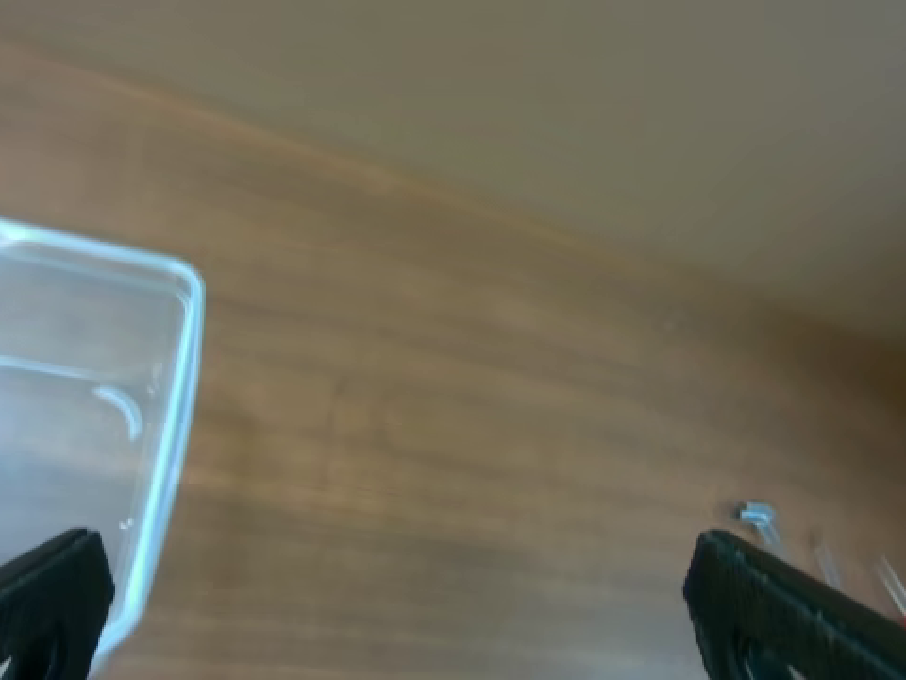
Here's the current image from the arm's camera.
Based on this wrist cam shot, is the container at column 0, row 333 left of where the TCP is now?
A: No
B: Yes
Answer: B
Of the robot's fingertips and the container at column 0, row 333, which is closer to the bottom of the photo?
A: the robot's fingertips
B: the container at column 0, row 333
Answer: A
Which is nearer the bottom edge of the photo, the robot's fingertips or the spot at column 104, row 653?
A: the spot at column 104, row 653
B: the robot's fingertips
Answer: A
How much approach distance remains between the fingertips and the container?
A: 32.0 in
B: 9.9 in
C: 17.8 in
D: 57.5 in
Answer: B
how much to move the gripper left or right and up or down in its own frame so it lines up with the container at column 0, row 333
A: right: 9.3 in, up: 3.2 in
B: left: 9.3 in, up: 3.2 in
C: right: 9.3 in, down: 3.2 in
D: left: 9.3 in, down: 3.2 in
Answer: D
